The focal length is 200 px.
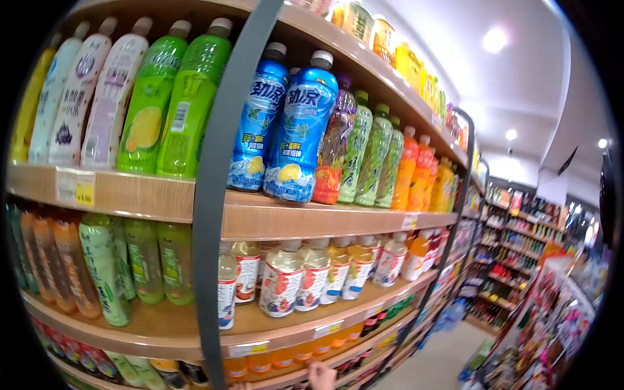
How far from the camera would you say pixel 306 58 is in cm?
24.3

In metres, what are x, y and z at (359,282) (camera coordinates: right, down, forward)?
(0.116, 0.201, 0.444)

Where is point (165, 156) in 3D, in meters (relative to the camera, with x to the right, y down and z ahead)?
(-0.153, -0.045, 0.166)

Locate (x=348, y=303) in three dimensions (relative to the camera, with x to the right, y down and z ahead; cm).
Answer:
(9.7, 26.9, 45.8)

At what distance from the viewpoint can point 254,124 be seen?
0.728ft

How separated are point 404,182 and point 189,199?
44.7cm

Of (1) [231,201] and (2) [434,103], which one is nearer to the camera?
(1) [231,201]

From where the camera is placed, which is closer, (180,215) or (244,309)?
(180,215)

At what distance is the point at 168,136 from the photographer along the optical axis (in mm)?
164

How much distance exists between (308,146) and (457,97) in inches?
79.69

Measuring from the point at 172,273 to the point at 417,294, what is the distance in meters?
1.013

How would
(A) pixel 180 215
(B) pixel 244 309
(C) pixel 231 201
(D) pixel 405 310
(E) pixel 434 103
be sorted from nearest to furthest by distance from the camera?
(A) pixel 180 215 < (C) pixel 231 201 < (B) pixel 244 309 < (E) pixel 434 103 < (D) pixel 405 310

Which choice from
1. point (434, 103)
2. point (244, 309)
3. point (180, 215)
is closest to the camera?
point (180, 215)

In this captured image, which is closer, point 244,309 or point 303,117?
point 303,117

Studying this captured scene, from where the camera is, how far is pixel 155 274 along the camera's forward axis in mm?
250

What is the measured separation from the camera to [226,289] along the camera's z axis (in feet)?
0.822

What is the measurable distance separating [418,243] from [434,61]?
1.405 m

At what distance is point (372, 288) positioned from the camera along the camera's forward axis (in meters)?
0.558

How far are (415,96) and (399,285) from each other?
0.557 m

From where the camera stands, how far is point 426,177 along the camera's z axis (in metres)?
0.472

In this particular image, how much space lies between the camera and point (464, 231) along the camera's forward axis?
1.029m

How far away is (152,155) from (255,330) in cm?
32.1

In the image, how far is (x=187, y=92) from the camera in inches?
6.17
